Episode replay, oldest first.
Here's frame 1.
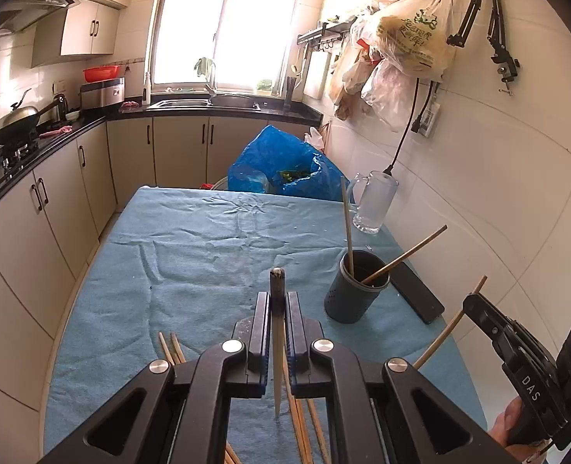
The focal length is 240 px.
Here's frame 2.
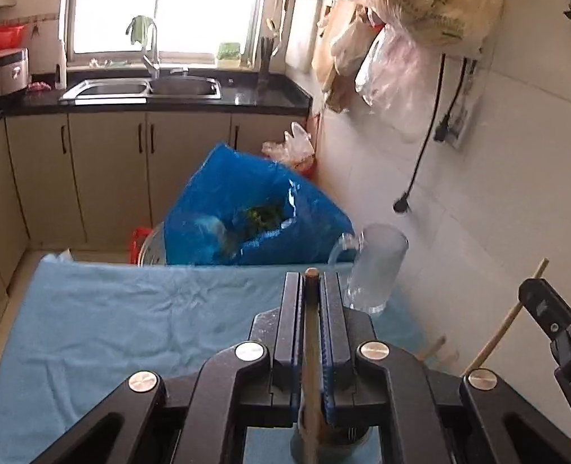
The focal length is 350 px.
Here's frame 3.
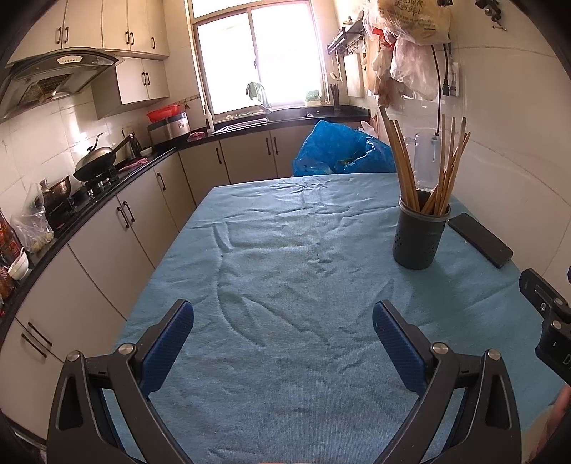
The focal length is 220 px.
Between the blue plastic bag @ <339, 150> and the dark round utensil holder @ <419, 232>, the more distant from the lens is the blue plastic bag.
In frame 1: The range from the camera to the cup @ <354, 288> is 320 mm.
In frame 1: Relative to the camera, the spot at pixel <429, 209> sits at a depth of 611 mm.
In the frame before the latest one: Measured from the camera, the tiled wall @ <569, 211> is 375 mm away.
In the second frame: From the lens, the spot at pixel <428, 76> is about 624 mm away.
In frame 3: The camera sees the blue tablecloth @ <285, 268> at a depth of 340 mm.
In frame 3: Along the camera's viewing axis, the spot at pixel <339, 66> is 1226 mm out.
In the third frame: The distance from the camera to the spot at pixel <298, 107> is 1758 mm.
